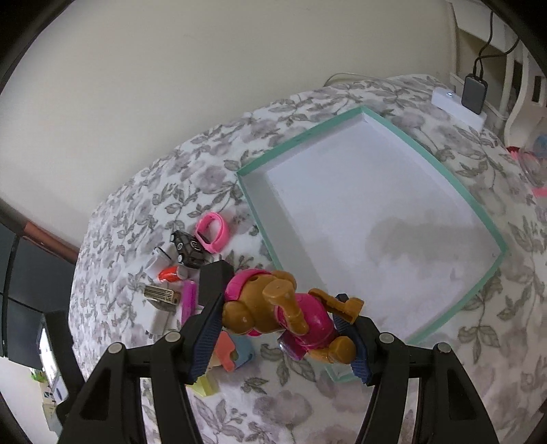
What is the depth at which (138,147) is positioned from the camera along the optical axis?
0.482 meters

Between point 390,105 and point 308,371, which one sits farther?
point 390,105

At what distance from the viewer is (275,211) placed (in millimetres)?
272

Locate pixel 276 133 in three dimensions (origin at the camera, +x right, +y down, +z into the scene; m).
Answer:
(-0.003, -0.192, 0.342)

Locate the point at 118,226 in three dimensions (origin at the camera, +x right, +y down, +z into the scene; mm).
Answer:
(-434, -37, 452)

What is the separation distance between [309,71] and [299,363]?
537 mm

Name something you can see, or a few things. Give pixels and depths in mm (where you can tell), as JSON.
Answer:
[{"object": "teal-rimmed white box", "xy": [301, 137], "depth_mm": 280}, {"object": "power bank", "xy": [473, 91]}]

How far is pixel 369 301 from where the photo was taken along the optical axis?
189 millimetres

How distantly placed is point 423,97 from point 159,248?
55.5 centimetres

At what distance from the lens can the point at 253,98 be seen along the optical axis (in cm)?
41.5

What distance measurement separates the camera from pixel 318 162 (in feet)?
0.918

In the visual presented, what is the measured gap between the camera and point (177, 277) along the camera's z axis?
26.9cm

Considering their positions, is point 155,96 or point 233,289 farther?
point 155,96

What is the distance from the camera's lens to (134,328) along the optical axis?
288 mm

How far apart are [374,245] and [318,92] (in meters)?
0.357

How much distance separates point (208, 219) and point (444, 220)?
32.1 cm

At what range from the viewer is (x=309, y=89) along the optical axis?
1.309 feet

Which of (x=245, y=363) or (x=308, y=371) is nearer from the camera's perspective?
(x=308, y=371)
